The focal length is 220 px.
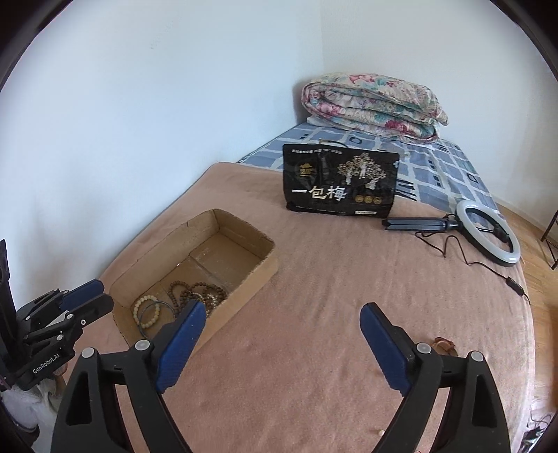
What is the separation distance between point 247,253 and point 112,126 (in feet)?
1.361

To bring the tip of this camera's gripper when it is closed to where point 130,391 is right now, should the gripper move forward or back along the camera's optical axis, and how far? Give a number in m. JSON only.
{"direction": "back", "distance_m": 0.086}

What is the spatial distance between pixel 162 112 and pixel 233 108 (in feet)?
0.953

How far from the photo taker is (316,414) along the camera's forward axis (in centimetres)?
19.9

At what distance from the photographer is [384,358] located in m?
0.076

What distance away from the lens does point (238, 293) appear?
0.276m

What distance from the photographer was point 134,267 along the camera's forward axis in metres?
0.305

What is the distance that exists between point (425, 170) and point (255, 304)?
0.775 meters

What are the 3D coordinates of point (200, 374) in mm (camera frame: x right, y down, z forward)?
(-111, 183, 241)

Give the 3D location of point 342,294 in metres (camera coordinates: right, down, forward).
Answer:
(0.097, 0.083, 0.321)

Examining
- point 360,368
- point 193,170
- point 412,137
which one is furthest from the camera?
point 412,137

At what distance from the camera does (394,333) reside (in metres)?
0.079

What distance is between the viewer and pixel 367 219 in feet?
1.454

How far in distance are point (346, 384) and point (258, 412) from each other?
118 millimetres

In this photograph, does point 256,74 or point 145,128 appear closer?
point 145,128

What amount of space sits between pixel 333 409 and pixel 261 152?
0.800 m

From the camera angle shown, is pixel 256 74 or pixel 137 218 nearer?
pixel 137 218

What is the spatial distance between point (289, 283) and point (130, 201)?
16.46 inches

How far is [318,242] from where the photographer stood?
40.5 centimetres

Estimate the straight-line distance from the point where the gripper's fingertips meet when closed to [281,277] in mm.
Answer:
225

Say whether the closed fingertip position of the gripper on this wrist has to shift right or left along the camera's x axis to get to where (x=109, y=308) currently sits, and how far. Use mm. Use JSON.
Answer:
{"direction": "left", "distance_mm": 159}

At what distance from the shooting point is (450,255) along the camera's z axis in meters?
0.353

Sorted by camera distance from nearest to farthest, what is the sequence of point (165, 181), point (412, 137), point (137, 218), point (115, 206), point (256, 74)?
point (115, 206) < point (137, 218) < point (165, 181) < point (256, 74) < point (412, 137)

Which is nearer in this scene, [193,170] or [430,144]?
[193,170]

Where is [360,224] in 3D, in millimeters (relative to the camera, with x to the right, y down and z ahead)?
(169, -37, 432)

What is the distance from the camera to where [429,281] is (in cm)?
31.8

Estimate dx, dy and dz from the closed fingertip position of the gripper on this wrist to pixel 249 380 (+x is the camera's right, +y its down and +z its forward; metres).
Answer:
(-0.042, 0.144, 0.108)
